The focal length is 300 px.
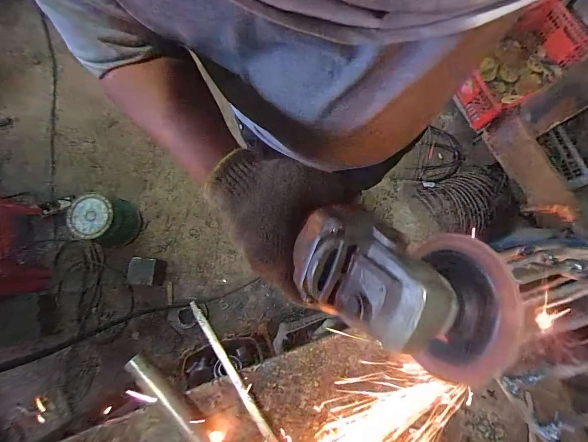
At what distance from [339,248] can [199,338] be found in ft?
3.67

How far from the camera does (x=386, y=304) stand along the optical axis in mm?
172

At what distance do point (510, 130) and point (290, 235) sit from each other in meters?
1.18

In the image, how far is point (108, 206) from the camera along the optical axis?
1071 millimetres

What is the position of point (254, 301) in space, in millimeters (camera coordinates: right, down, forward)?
(-154, 317, 1198)

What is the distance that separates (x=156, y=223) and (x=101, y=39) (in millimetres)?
1113

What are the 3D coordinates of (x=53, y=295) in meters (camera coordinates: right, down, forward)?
(-0.896, 0.277, 1.134)

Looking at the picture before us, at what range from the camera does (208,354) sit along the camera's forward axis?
1.01 m

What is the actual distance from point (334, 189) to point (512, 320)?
0.462ft

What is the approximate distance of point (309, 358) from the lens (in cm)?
32.9

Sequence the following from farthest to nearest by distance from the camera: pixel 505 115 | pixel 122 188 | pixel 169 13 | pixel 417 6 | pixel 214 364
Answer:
pixel 122 188
pixel 505 115
pixel 214 364
pixel 169 13
pixel 417 6

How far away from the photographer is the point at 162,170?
134.2 centimetres

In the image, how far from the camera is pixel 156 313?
3.858 feet

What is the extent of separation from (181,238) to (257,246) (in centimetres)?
108.8

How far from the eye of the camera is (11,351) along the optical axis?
110.1 cm

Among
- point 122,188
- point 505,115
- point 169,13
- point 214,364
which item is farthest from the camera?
point 122,188

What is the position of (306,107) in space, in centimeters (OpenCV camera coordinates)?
(1.2, -11.0, 29.4)

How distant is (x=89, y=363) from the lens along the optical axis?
115.8cm

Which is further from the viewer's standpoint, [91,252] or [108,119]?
[108,119]

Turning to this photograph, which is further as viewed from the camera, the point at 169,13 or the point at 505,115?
the point at 505,115

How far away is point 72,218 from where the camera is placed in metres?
1.06

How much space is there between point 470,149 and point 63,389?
1824mm

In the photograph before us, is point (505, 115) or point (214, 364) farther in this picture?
point (505, 115)
